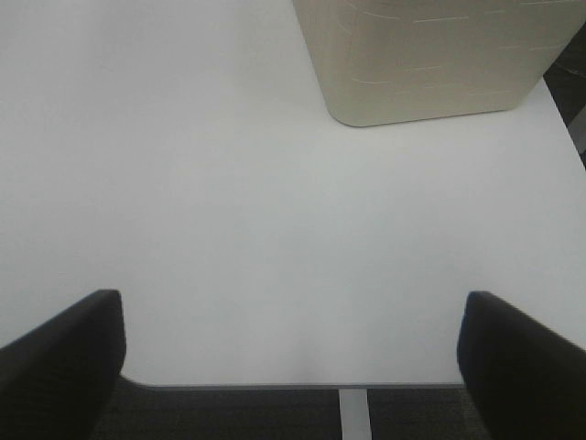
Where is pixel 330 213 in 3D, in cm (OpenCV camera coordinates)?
(3.4, 0.8, 40.9)

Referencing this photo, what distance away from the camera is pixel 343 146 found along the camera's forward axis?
1.492 ft

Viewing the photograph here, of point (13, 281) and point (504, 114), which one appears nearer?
point (13, 281)

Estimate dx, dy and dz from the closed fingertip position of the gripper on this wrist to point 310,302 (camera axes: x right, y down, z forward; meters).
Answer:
(0.014, 0.046, 0.240)

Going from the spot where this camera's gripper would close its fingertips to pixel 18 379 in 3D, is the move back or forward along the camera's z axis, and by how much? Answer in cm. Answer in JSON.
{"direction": "back", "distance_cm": 4.4}

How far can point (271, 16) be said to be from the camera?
0.565 meters

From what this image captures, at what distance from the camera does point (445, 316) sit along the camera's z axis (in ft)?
1.179

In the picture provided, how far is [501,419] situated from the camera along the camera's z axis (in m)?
0.101

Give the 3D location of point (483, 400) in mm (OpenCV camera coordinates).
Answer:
(45, 46, 109)

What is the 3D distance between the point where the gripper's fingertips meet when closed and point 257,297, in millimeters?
246

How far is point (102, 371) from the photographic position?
107mm

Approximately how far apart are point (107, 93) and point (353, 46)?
0.861 ft

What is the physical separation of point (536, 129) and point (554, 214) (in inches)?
4.21

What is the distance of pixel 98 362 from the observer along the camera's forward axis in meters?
0.104

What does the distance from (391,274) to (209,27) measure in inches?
14.41

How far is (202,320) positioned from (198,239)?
2.78 inches

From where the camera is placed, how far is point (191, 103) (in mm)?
476

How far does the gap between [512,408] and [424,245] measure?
305 mm

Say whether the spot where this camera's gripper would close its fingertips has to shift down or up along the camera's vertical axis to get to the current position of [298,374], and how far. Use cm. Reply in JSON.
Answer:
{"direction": "down", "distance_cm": 9.1}

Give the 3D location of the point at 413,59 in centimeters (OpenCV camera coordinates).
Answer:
(10.1, -12.1, 38.6)

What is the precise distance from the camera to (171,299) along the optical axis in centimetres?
35.8

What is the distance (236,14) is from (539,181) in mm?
391

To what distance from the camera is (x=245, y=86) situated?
49.5 cm

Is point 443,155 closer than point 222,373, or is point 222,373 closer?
point 222,373
